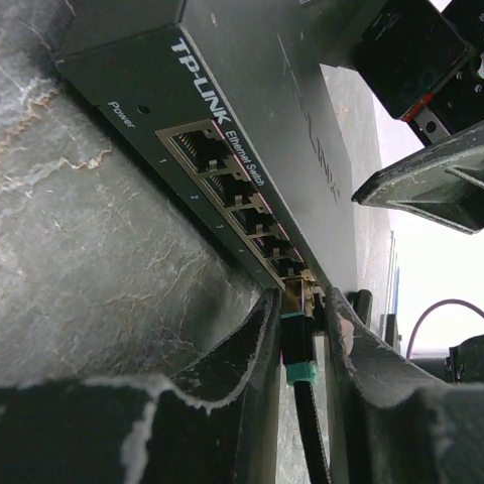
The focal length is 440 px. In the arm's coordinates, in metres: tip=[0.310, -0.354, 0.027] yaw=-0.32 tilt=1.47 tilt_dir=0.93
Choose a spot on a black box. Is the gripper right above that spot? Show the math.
Black box: at (196, 70)
Where the gripper would land: (302, 297)
Gap right in the image ≈ -0.084 m
Gap up in the image ≈ 0.023 m
Image right, in the arm's axes = (cos(yaw), sin(yaw)) = (cos(-0.32), sin(-0.32)) = (0.949, -0.315)
Image up, in the arm's axes = (-sin(yaw), cos(yaw)) = (0.315, 0.949)
Move = gap right * image right + gap up * image up = -0.084 * (0.949, -0.315) + 0.023 * (0.315, 0.949) = (-0.072, 0.048) m
Goal = tip + move = (0.310, -0.354) + (-0.072, 0.048) = (0.238, -0.306) m
Distance to move = sqrt((-0.072)^2 + 0.048^2) = 0.087 m
Lined up (within 0.02 m)? 0.087 >= 0.02, so no
